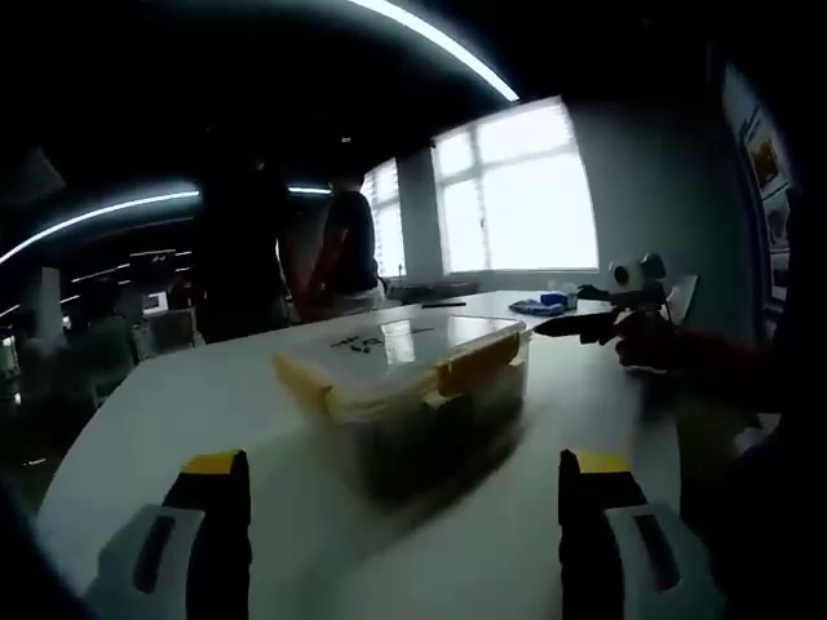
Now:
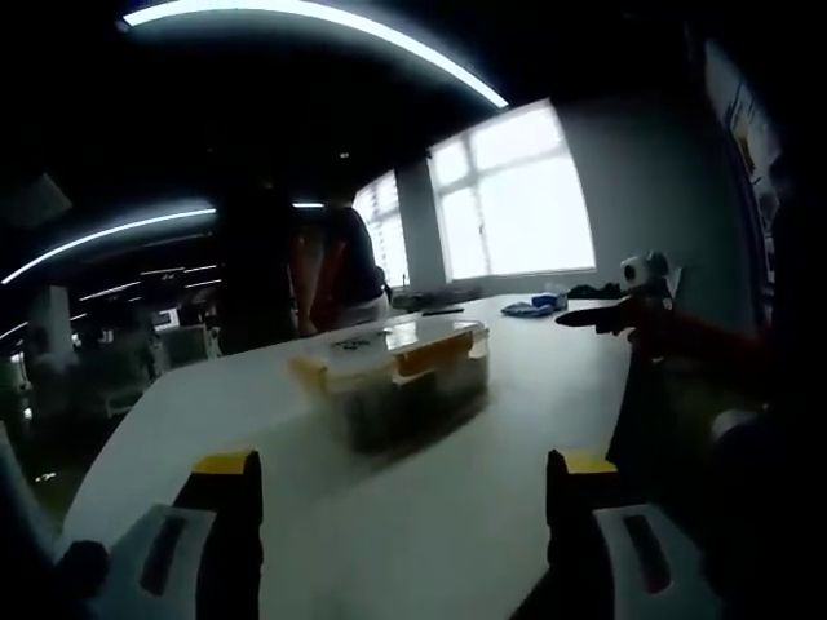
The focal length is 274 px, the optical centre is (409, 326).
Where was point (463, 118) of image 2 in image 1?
[471, 109]
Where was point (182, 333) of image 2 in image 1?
[170, 318]
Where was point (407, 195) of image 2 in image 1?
[408, 184]
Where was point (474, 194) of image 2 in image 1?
[478, 187]
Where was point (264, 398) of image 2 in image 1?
[246, 401]
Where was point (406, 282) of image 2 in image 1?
[402, 272]
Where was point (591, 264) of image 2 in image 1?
[594, 264]
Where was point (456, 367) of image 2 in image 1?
[497, 377]
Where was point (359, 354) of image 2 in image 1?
[374, 365]
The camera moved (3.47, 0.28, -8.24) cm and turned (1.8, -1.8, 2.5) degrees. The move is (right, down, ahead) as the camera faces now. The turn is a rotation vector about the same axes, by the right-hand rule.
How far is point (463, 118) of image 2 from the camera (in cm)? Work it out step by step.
Same point in image 1: (471, 109)
Lens distortion: too large to triangulate
Depth by eye ≈ 245.4 cm
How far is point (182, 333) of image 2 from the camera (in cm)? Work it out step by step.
Same point in image 1: (170, 318)
Lens distortion: too large to triangulate
Depth by eye ≈ 171.1 cm
